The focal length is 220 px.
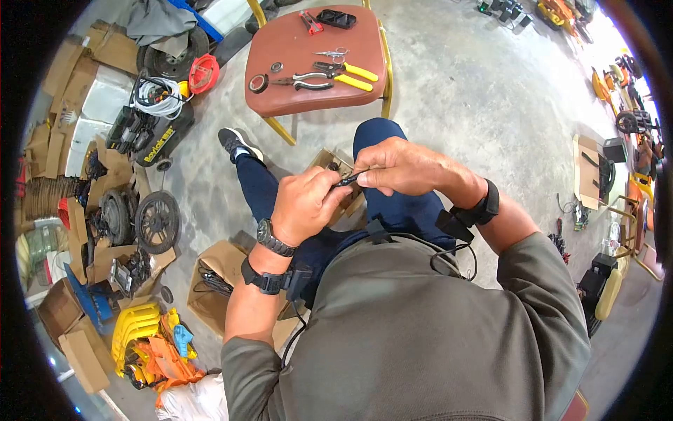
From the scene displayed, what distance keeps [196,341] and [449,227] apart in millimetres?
1804

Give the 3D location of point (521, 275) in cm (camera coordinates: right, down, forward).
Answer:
(23.4, 8.0, 19.9)

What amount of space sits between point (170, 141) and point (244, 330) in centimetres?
117.8

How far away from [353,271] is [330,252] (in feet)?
0.573

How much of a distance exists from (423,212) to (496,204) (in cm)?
20.6

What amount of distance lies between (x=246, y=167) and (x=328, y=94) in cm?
50.6

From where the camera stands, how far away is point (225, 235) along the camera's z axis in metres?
0.986

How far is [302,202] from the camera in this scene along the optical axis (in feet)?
0.850

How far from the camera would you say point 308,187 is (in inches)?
10.23

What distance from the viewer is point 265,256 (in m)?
0.299

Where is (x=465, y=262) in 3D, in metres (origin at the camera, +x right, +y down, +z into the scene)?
(0.585, 0.227, 0.882)

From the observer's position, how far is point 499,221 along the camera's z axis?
9.75 inches

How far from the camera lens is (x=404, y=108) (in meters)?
0.849

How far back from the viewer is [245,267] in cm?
30.4

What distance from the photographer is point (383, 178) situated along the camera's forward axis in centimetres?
26.9

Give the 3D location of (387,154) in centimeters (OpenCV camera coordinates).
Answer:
(5.7, -7.4, 25.8)

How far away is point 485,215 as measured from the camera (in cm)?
25.9

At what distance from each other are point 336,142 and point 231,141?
46.8 cm
